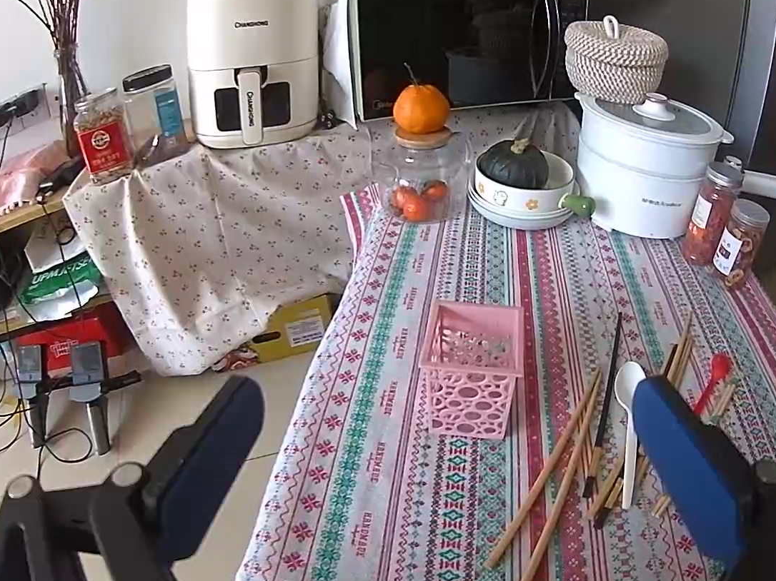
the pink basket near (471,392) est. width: 7.5 centimeters
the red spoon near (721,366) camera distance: 41.0 centimeters
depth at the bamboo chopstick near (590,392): 40.1 centimeters
